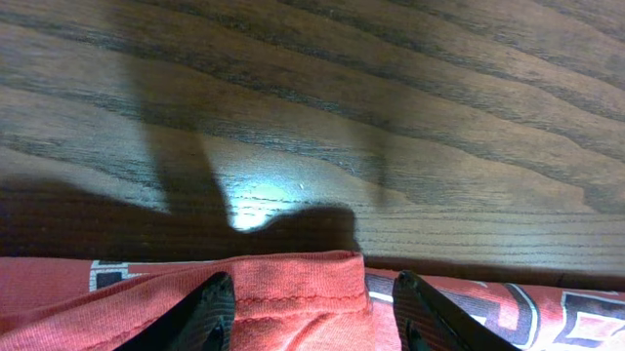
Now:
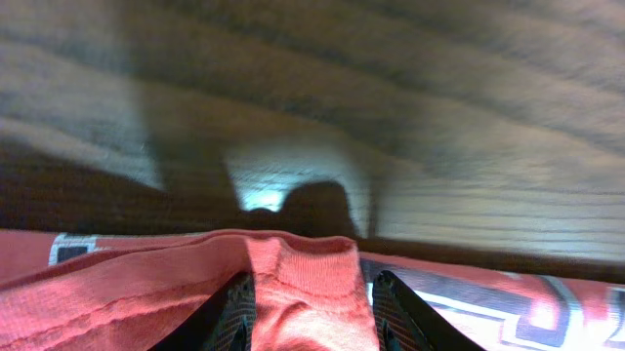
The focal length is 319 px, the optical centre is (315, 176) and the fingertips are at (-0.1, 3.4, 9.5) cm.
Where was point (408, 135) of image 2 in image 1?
[394, 169]
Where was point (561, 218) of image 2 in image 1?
[521, 235]
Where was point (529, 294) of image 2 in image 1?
[496, 299]
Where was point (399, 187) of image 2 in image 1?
[387, 212]
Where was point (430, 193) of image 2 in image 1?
[412, 216]
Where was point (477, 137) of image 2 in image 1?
[451, 171]
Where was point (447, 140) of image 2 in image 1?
[427, 173]
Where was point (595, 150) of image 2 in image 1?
[546, 179]
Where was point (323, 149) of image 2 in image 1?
[323, 182]
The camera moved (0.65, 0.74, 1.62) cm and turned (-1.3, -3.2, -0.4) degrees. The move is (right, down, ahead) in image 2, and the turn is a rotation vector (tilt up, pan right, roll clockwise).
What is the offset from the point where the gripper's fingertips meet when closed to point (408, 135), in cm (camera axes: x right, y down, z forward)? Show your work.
Same point in image 1: (394, 169)
Lens distortion: small
With the camera's turn undone = (394, 169) rotated by (1.3, 3.2, 0.4) degrees = (413, 162)
Disparity in y = 162 - 135 = 27 px
Pixels from centre = 162 - 176 = -14 px
Depth = (focal length × move down - pixels from centre × move ahead) / disparity = (319 × 0.74 - (-14) × 1.62) / 27 = (236.06 - (-22.68)) / 27 = 258.74 / 27 = 9.6 cm
Right of the camera = (x - centre x) × depth / focal length = (408 - 315) × 9.6 / 319 = 2.8 cm
Down from the camera = (y - centre y) × depth / focal length = (135 - 176) × 9.6 / 319 = -1.2 cm
Offset = (right, down, depth) - fingertips = (2.8, -1.2, 9.6) - (-0.1, 3.4, 9.5) = (2.9, -4.6, 0.1) cm
Would the fingertips close on that exact spot? no
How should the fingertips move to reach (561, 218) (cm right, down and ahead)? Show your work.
Same point in image 1: (521, 235)
Lens distortion: small
With the camera's turn undone = (521, 235) rotated by (1.3, 3.2, 0.4) degrees = (546, 231)
Disparity in x = 546 - 561 = -15 px
Pixels from centre = 546 - 315 = 231 px
Depth = (focal length × move right - pixels from centre × move ahead) / disparity = (319 × 0.65 - 231 × 1.62) / (-15) = (207.35 - 374.22) / (-15) = -166.87 / (-15) = 11.1 cm
Right of the camera = (x - centre x) × depth / focal length = (561 - 315) × 11.1 / 319 = 8.6 cm
Down from the camera = (y - centre y) × depth / focal length = (218 - 176) × 11.1 / 319 = 1.5 cm
Offset = (right, down, depth) - fingertips = (8.6, 1.5, 11.1) - (-0.1, 3.4, 9.5) = (8.7, -1.9, 1.6) cm
Would the fingertips close on that exact spot? no
